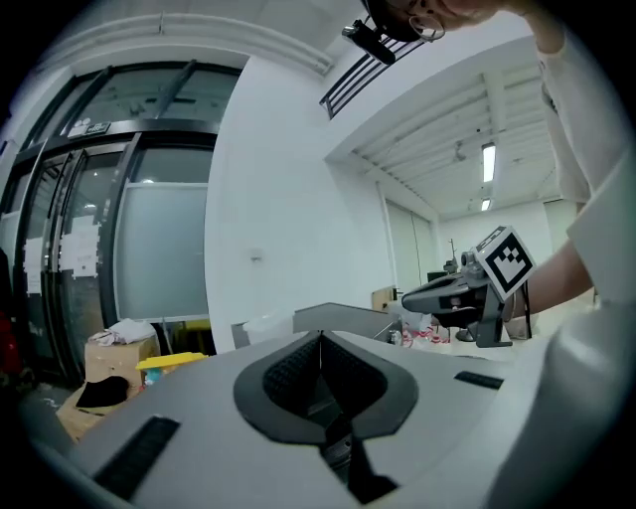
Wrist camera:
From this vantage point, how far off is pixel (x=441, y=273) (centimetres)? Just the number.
249
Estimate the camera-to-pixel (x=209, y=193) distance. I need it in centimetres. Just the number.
94
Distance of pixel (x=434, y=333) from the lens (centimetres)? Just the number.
104
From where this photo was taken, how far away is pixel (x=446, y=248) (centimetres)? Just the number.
419
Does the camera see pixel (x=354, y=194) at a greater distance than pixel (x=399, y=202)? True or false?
false
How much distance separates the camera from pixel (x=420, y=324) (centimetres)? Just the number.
150
